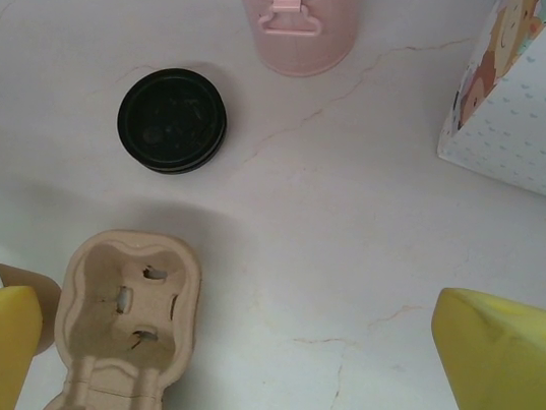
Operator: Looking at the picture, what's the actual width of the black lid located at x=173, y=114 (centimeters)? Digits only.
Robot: 9.0
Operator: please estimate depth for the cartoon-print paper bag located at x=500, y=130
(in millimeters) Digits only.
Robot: 230
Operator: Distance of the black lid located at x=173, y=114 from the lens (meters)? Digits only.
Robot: 0.359
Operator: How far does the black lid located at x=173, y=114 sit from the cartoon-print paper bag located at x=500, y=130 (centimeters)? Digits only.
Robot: 24.7
